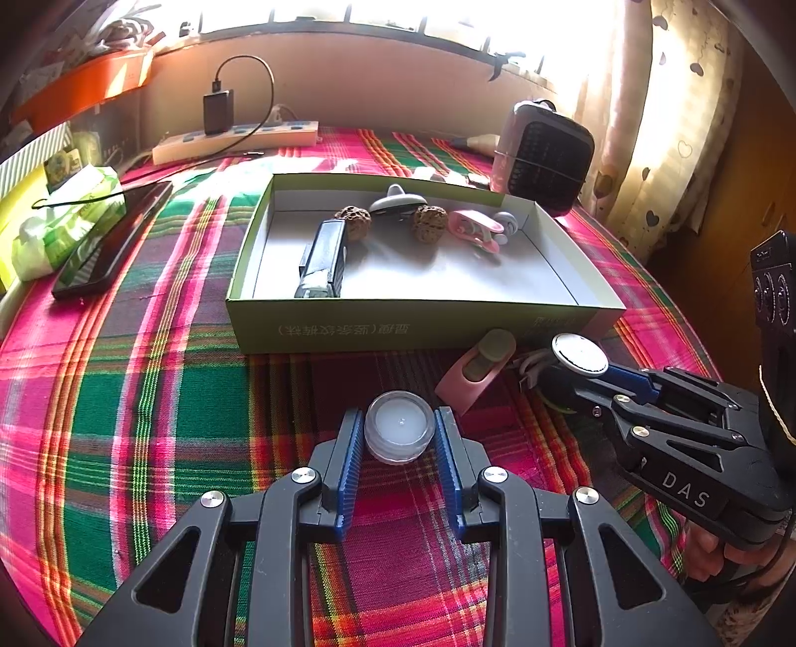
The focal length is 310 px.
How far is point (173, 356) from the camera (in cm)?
12.7
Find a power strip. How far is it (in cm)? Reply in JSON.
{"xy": [291, 133], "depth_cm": 32.9}
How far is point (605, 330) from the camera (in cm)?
18.7
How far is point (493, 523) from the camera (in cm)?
6.4
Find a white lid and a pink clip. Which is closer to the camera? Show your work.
White lid: pixel (399, 421), depth ≈ 11.5 cm
Pink clip: pixel (471, 225), depth ≈ 22.7 cm
Depths: 11.5 < 22.7
Closer to the camera: white lid
